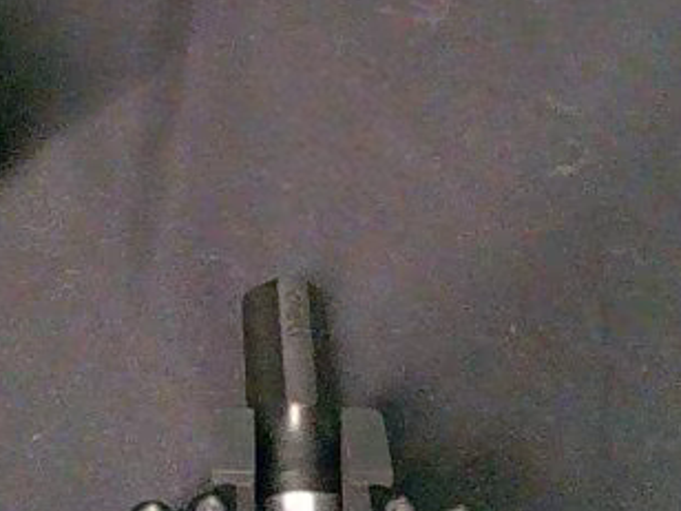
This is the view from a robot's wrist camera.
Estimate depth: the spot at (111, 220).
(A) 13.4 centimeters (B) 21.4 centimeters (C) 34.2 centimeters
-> B
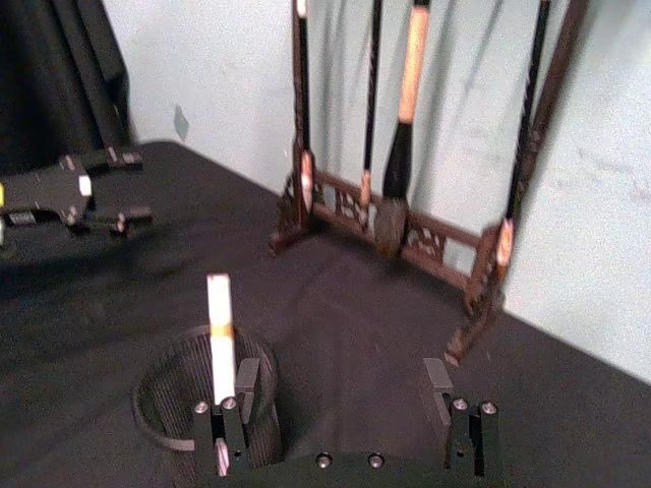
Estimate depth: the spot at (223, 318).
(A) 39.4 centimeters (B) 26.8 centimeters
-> B
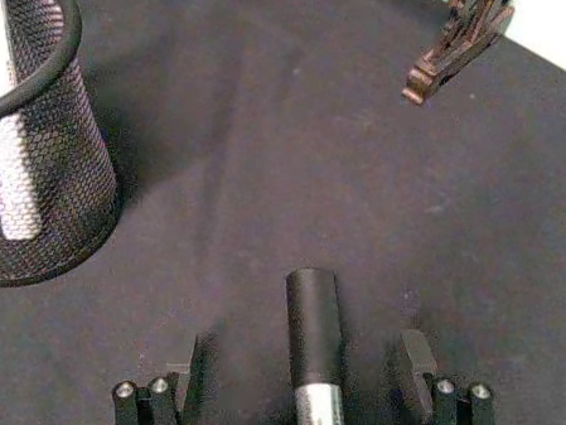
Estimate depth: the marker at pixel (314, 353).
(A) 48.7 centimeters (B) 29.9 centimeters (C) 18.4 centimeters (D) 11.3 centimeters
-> C
